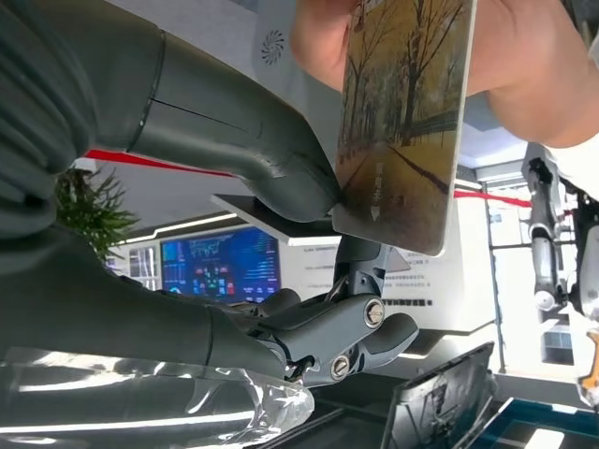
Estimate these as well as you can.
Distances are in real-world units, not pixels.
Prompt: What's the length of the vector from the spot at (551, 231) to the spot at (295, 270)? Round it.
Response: 5.3 meters

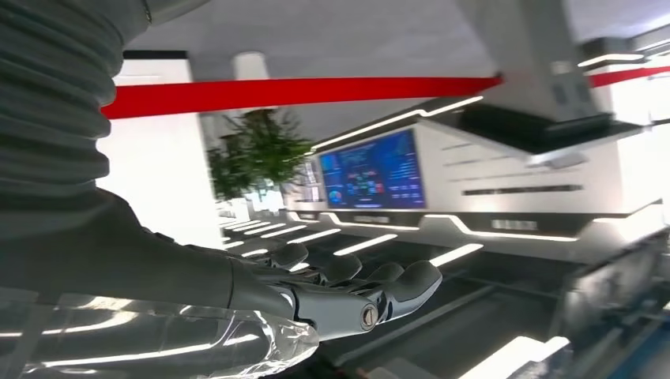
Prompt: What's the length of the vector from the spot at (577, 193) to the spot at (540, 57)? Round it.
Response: 5.0 meters

